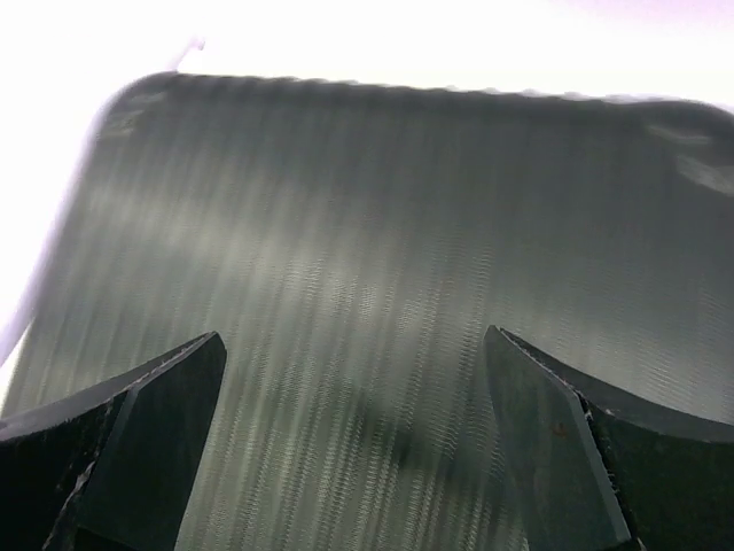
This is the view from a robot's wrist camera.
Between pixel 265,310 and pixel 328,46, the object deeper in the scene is pixel 328,46.
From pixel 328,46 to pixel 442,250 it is 43.1 centimeters.
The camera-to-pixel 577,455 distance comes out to 8.2 centimeters.
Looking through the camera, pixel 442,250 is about 23.7 centimeters away.
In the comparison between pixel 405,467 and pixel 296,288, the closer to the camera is pixel 405,467.
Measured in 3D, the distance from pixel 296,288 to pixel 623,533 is 20.7 centimeters.
